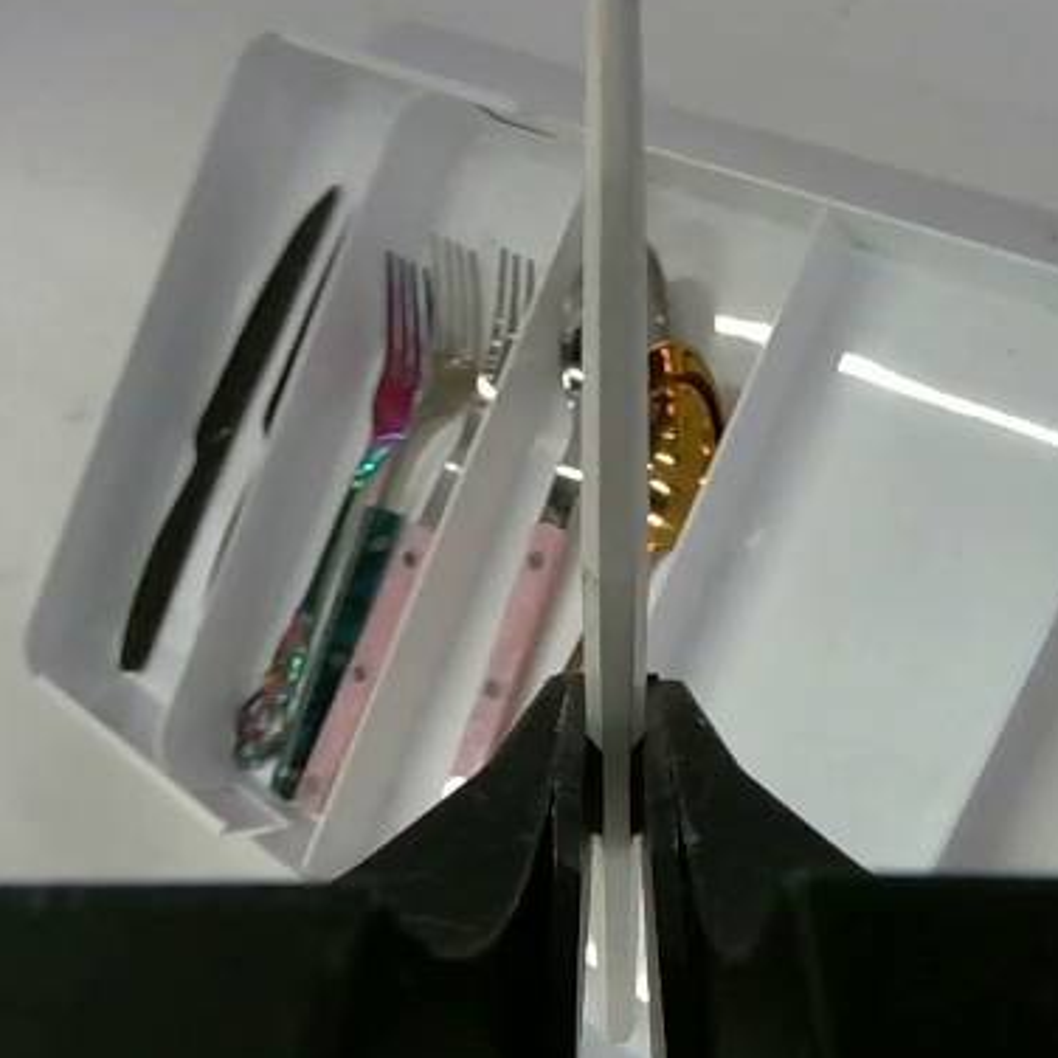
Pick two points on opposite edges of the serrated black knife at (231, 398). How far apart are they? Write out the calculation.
True span ~ 20.5 cm
Opposite edges: (121, 665), (311, 207)
Apparent span = sqrt((311 - 121)**2 + (665 - 207)**2) = 496 px
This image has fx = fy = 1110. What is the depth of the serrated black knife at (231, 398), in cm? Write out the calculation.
Depth = focal length * true span / apparent span = 1110 * 20.5 / 496 = 45.9 cm
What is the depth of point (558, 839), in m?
0.100
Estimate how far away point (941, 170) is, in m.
0.329
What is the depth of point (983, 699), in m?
0.311
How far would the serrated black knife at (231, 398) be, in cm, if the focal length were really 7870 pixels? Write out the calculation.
Depth = focal length * true span / apparent span = 7870 * 20.5 / 496 = 325.3 cm
